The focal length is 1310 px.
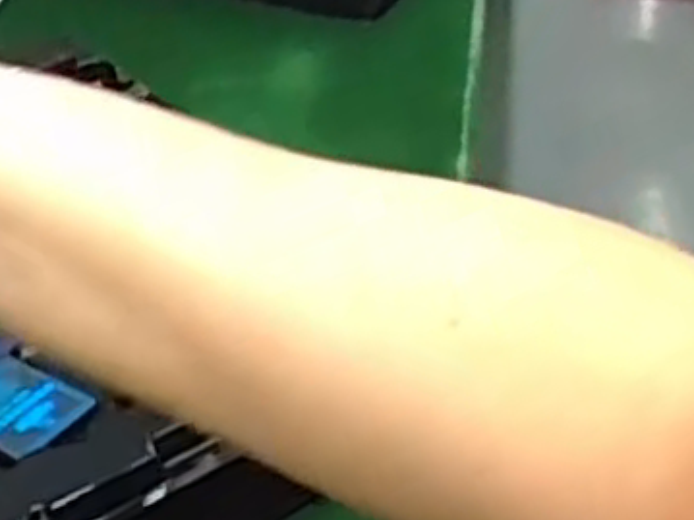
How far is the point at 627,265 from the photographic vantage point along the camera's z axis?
12.16 inches

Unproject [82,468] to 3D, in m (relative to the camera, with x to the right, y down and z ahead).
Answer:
(-0.084, 0.067, 0.422)

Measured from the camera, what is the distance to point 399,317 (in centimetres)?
29.3

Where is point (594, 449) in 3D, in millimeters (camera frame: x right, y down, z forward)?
(55, 42, 288)

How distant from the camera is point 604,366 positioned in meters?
0.289

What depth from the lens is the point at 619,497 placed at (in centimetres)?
29.0

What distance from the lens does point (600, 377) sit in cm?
28.7

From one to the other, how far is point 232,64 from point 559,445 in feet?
1.671

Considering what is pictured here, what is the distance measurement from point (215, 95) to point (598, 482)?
19.12 inches

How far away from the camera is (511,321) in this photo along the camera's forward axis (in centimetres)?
29.3

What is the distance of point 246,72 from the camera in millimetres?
752

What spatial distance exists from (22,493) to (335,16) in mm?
467

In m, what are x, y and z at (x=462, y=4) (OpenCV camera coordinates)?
(0.074, -0.162, 0.830)

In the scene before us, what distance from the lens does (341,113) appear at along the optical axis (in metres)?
0.703

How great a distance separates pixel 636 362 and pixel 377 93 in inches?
17.51

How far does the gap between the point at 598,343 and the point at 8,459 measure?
222 millimetres

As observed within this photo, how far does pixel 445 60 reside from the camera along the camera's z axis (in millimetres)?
760

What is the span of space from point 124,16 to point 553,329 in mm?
587
